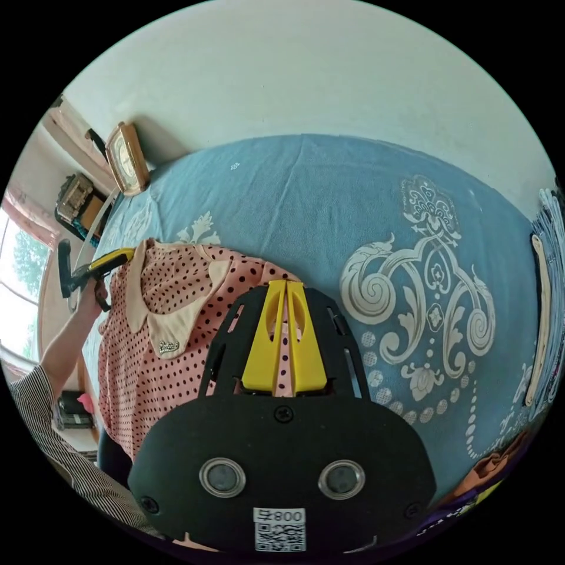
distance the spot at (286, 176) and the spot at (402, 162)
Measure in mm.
roughly 206 mm
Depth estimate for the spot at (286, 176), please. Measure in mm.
roughly 230 mm
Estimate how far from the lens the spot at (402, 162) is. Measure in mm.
roughly 188 mm
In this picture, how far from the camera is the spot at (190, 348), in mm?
roughly 191 mm
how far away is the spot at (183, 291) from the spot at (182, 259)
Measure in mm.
roughly 57 mm
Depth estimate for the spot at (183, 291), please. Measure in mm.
roughly 213 mm
